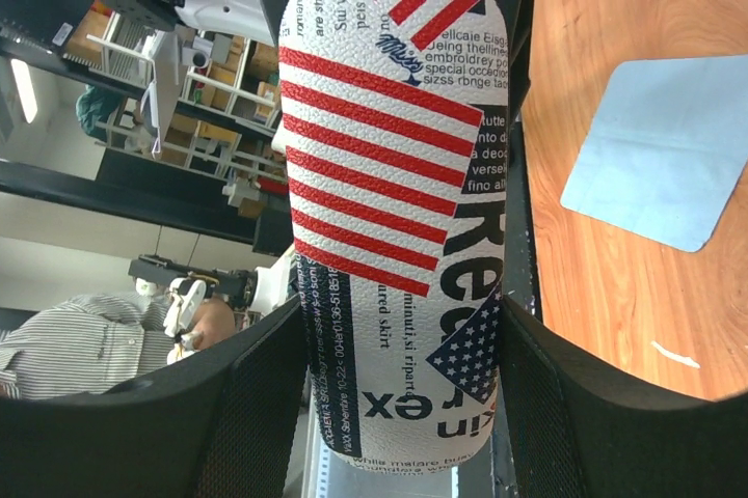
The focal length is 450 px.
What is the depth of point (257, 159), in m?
4.28
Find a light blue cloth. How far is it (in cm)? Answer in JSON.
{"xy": [685, 108], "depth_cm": 32.5}
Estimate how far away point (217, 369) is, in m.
0.07
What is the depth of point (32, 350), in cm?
84.9
